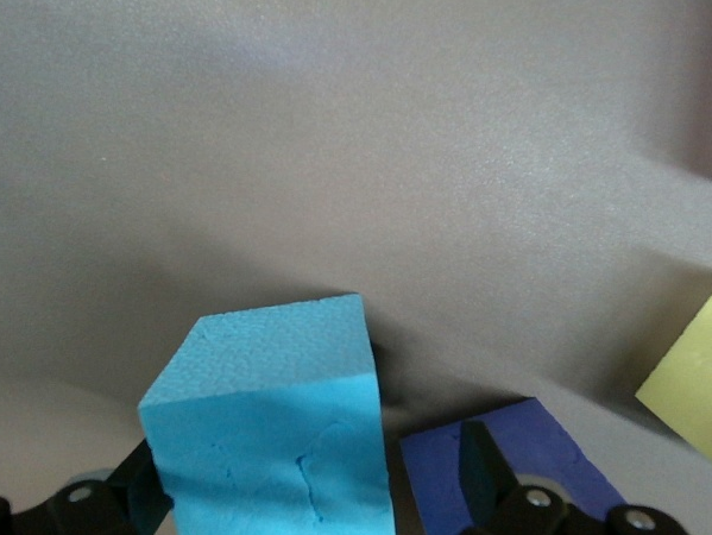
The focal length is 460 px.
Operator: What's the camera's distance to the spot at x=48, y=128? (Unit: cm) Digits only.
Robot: 14.4
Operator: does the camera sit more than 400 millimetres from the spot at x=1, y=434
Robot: no
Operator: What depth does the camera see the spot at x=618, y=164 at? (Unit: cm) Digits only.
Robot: 15.9
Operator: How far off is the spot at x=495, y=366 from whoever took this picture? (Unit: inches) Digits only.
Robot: 7.0
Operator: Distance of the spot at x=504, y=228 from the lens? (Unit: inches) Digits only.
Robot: 6.4
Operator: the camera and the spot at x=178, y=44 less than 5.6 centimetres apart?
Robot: no
